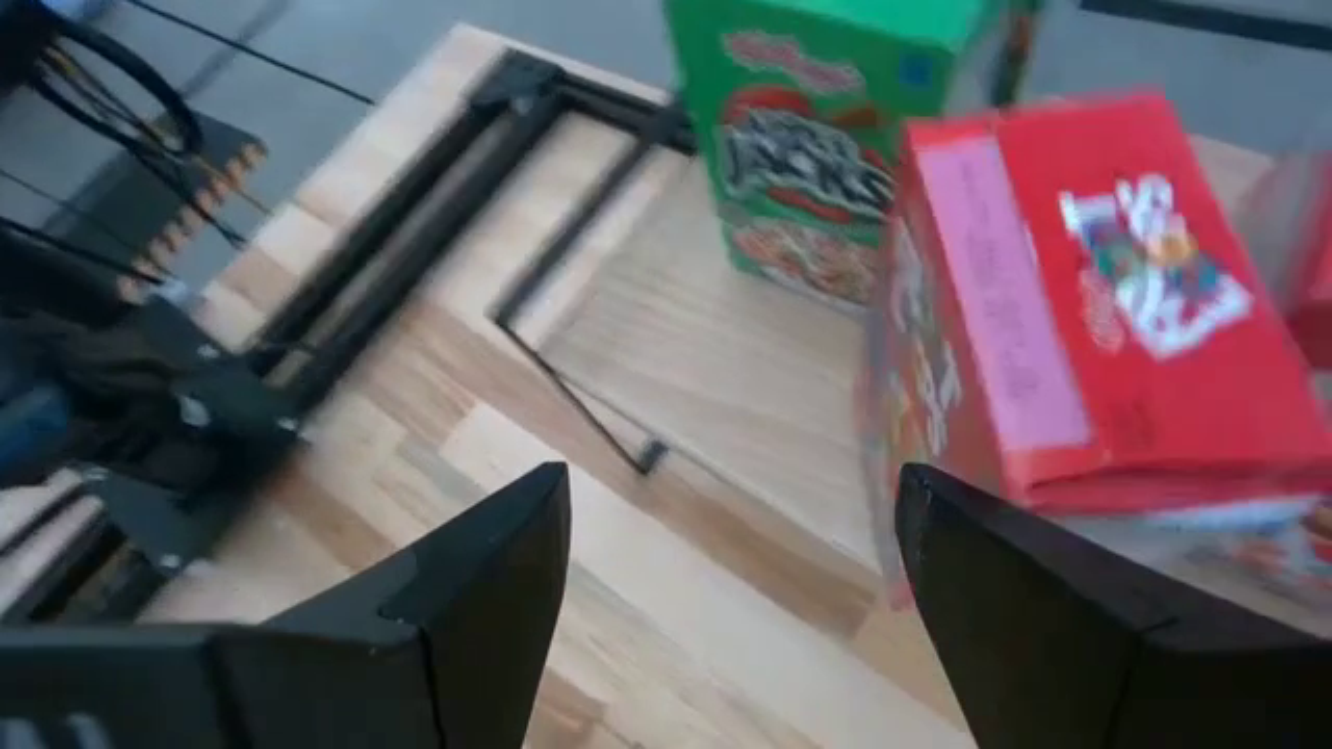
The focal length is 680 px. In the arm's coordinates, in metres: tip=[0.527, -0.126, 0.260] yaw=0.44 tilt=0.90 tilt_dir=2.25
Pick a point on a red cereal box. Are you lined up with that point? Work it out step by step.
Red cereal box: pixel (1085, 375)
Spot straight below the gripper: (848, 664)
Offset right in the picture ≈ 0.053 m
Offset up in the picture ≈ 0.009 m
Picture right, in the arm's axes = (cos(yaw), sin(yaw)) = (cos(0.44), sin(0.44)) = (0.905, 0.426)
Picture up, in the arm's axes = (-sin(yaw), cos(yaw)) = (-0.426, 0.905)
Move = offset right × picture right + offset up × picture up = 0.053 × (0.905, 0.426) + 0.009 × (-0.426, 0.905) = (0.044, 0.031) m
Target = tip + move = (0.527, -0.126) + (0.044, 0.031) = (0.571, -0.095) m
Length of the move = √(0.044² + 0.031²) = 0.054 m
Lined up (within 0.02 m)? 0.054 ≥ 0.02, so no
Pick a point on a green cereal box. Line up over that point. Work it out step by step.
Green cereal box: pixel (806, 71)
Spot straight below the gripper: (848, 664)
Offset right in the picture ≈ 0.020 m, after correcting for the viewing angle (in raw pixels, the point is left of the landing spot)
Offset up in the picture ≈ 0.101 m
Picture right, in the arm's axes = (cos(yaw), sin(yaw)) = (cos(0.44), sin(0.44)) = (0.905, 0.426)
Picture up, in the arm's axes = (-sin(yaw), cos(yaw)) = (-0.426, 0.905)
Move = offset right × picture right + offset up × picture up = 0.020 × (0.905, 0.426) + 0.101 × (-0.426, 0.905) = (-0.025, 0.100) m
Target = tip + move = (0.527, -0.126) + (-0.025, 0.100) = (0.502, -0.026) m
Length of the move = √((-0.025)² + 0.100²) = 0.103 m
Lined up already (within 0.02 m)? 0.103 ≥ 0.02, so no
